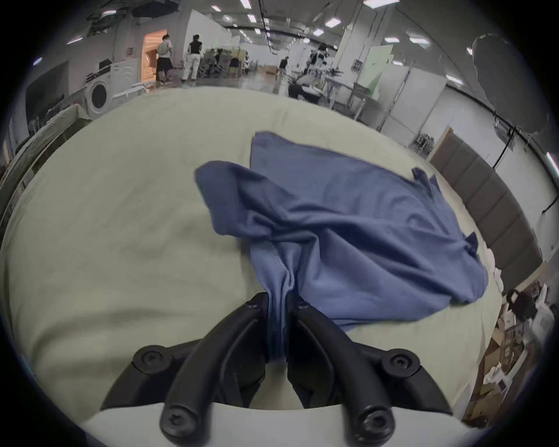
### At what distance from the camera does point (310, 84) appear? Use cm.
296.6 cm.

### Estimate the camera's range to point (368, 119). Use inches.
118.7 in.

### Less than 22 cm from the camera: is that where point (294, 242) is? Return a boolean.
True

